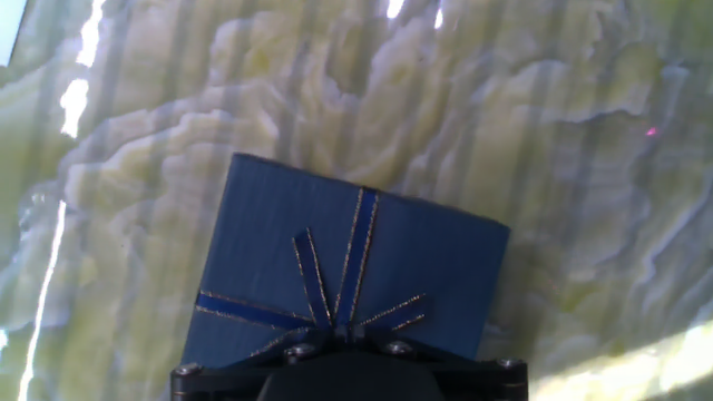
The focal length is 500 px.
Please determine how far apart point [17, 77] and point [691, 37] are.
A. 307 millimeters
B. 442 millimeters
B
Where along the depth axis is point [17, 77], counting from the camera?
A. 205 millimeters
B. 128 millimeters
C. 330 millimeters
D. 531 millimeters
C
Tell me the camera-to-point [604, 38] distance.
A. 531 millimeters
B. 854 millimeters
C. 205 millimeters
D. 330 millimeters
D
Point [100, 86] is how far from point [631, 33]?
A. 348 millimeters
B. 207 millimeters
A
